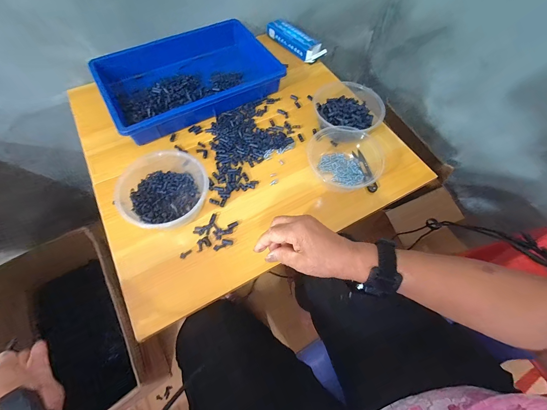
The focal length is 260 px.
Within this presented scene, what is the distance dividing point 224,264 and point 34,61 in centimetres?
61.0

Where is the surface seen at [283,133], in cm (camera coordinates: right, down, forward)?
(2.1, -15.4, 55.4)

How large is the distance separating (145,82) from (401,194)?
63.1 cm

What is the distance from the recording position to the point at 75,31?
561 millimetres

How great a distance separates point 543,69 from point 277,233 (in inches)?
31.03

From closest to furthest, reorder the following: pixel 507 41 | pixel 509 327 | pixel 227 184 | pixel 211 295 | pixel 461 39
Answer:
pixel 509 327
pixel 211 295
pixel 227 184
pixel 507 41
pixel 461 39

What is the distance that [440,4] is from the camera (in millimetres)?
726

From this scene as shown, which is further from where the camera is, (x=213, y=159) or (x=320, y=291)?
(x=213, y=159)

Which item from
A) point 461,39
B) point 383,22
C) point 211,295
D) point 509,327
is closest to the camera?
point 509,327

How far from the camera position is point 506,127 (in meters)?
0.755

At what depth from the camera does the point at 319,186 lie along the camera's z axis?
50.0 centimetres

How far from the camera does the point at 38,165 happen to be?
723 millimetres

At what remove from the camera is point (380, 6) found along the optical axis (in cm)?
85.9

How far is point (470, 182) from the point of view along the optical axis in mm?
881

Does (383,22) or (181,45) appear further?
(383,22)

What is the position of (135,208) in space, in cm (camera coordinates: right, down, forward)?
(-23.0, 0.6, 43.2)

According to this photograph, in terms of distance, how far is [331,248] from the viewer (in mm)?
315

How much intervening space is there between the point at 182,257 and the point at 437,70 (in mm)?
943

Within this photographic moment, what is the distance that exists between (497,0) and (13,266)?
4.845ft

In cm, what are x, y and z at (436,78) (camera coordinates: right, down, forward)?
(53.3, -41.3, 84.4)

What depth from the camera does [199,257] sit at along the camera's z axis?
16.79 inches

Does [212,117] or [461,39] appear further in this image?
[461,39]

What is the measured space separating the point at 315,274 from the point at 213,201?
0.237 metres
